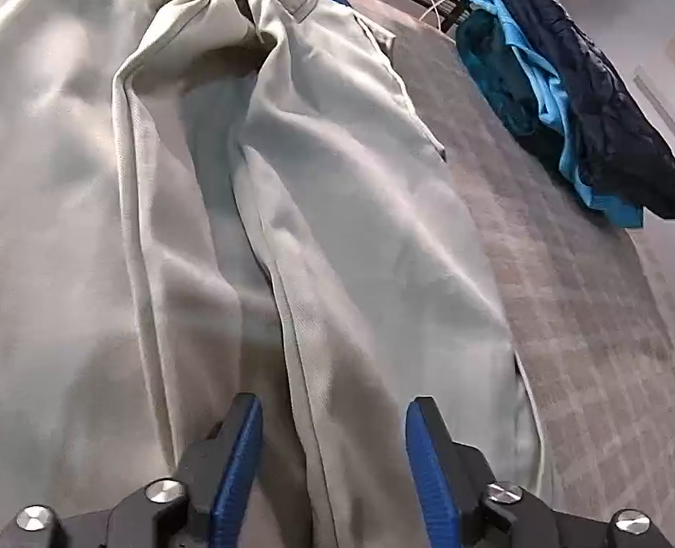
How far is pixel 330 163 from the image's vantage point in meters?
0.207

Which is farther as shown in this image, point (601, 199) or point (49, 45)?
point (601, 199)

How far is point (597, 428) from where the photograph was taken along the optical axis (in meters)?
0.242

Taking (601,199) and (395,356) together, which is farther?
(601,199)

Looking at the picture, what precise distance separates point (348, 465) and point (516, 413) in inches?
3.53

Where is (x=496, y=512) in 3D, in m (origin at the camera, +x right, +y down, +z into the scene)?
(0.030, 0.043, 0.070)

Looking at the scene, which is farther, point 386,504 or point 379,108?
point 379,108

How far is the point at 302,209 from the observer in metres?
0.199

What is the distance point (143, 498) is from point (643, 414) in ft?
1.234

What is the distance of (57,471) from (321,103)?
211 mm

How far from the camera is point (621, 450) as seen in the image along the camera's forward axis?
0.249 metres

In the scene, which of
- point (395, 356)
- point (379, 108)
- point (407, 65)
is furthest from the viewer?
point (407, 65)

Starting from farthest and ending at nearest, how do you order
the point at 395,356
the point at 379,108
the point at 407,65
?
the point at 407,65 → the point at 379,108 → the point at 395,356

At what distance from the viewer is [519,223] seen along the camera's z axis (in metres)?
0.316

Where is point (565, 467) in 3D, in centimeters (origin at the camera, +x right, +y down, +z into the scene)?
(12.7, 10.5, 20.8)

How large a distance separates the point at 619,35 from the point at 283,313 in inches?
61.76

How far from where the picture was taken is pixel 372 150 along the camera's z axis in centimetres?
22.4

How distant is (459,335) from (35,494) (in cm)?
17.7

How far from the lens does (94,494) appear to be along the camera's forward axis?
9.9cm

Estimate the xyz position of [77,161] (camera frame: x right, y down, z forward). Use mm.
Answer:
(-94, -42, 140)

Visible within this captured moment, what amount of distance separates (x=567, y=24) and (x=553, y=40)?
0.090 feet

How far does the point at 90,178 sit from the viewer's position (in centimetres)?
13.9

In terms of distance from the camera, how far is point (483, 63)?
0.466 meters
